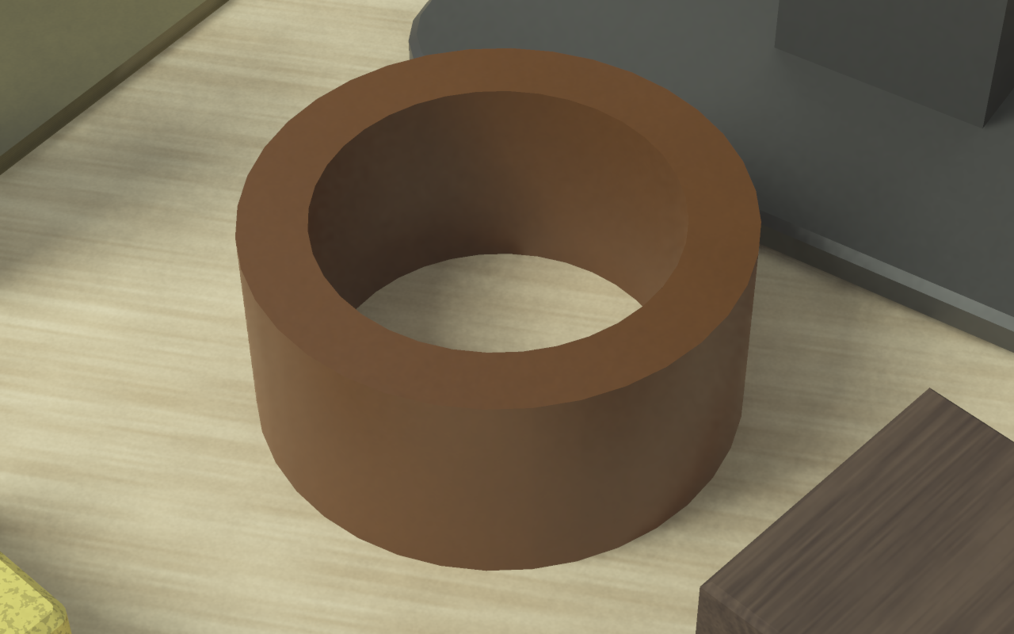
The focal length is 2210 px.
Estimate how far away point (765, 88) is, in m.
0.526
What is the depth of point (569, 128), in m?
0.471
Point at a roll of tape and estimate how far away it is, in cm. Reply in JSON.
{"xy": [500, 418], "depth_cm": 40.7}
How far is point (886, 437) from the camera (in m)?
0.382
